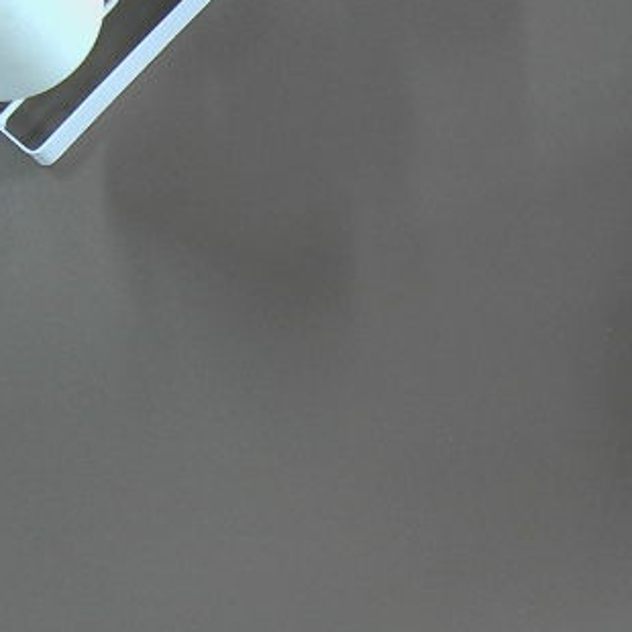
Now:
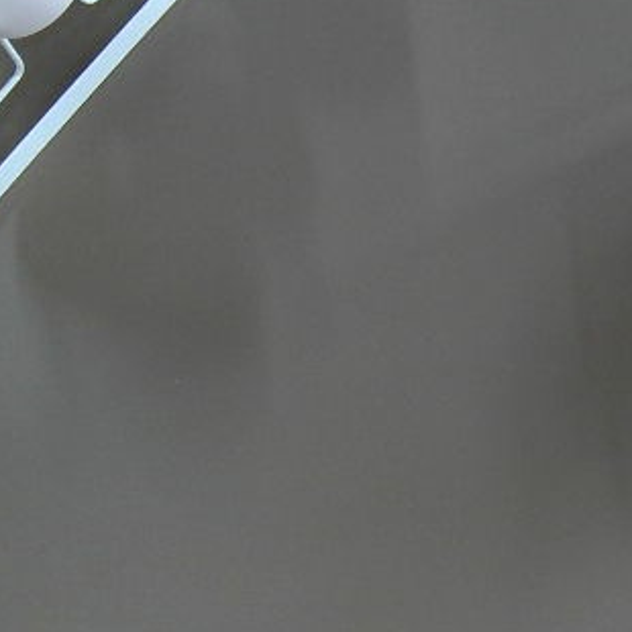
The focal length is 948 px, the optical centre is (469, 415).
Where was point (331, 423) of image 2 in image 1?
[419, 376]
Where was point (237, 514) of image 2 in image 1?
[319, 464]
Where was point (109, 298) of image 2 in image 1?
[197, 235]
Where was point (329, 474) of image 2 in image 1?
[415, 428]
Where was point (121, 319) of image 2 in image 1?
[209, 256]
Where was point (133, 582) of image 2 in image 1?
[210, 526]
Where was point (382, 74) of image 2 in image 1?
[489, 20]
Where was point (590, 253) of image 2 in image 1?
out of view
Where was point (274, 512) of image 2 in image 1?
[357, 464]
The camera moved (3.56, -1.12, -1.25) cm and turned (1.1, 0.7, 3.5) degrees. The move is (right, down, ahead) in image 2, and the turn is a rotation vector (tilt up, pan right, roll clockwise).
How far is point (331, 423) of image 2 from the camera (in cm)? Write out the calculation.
Same point in image 1: (419, 376)
Lens distortion: small
Without the rotation = (419, 376) rotated by (-1.1, -0.7, -3.5) degrees = (406, 398)
Disparity in x = 406 - 331 = 75 px
Pixels from centre = 406 - 469 = -63 px
Depth = (focal length * move right - pixels from centre * move ahead) / disparity = (948 * 3.56 - (-63) * (-1.25)) / 75 = (3374.88 - 78.75) / 75 = 3296.13 / 75 = 43.9 cm
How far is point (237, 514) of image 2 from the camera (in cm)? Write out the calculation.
Same point in image 1: (319, 464)
Lens distortion: small
Without the rotation = (319, 464) rotated by (-1.1, -0.7, -3.5) degrees = (311, 492)
Disparity in x = 311 - 237 = 74 px
Pixels from centre = 311 - 469 = -158 px
Depth = (focal length * move right - pixels from centre * move ahead) / disparity = (948 * 3.56 - (-158) * (-1.25)) / 74 = (3374.88 - 197.5) / 74 = 3177.38 / 74 = 42.9 cm
